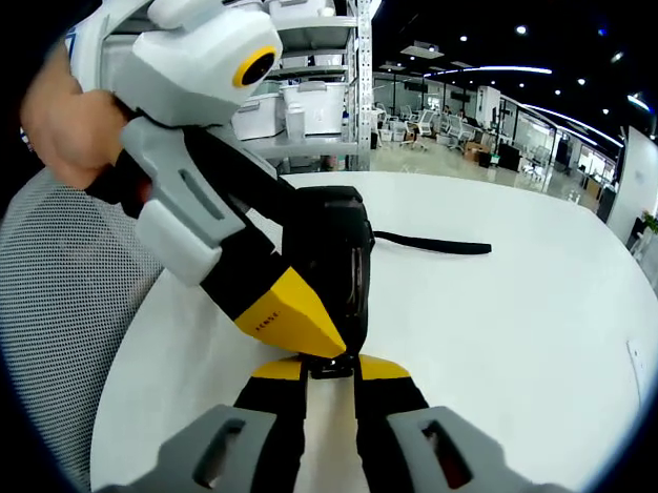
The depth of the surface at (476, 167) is 3.20 m.
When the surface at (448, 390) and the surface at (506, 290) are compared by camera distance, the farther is the surface at (506, 290).
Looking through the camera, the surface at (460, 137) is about 3.64 m away.
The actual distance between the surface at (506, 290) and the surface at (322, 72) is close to 2.22 m.
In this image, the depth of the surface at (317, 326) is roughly 0.08 m.
